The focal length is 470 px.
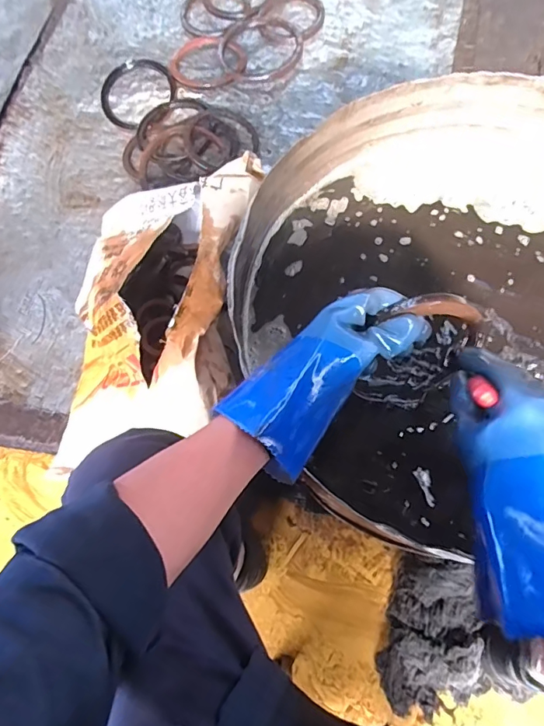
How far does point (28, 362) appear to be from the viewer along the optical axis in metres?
0.890

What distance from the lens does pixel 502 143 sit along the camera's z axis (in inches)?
24.59

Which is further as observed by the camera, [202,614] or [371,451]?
[371,451]

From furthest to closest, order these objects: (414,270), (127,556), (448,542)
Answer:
(414,270), (448,542), (127,556)

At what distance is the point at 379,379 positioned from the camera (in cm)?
55.4

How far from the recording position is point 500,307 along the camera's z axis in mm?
574

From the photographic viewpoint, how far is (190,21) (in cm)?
107.8

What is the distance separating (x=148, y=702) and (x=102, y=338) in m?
0.472

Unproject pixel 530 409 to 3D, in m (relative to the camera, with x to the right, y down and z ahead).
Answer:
(0.197, 0.035, 0.358)

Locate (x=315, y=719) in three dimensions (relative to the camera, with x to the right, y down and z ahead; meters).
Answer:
(0.038, 0.310, 0.408)

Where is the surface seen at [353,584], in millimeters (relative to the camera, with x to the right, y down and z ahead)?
(134, 366, 776)

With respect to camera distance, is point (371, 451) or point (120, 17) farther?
point (120, 17)

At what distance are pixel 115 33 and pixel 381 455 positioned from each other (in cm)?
109.9

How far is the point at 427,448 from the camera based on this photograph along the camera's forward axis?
535mm

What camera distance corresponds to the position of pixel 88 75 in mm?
1015

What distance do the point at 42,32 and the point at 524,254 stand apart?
1.135 m

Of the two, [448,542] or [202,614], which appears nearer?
[202,614]

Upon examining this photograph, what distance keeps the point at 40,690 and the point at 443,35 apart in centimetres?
126.2

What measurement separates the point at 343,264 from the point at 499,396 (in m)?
0.289

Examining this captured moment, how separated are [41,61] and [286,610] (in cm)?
120.6

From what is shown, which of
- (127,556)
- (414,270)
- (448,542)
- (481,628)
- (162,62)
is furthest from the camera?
(162,62)

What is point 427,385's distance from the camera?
1.812 ft

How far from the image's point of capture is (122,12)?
106.4 cm
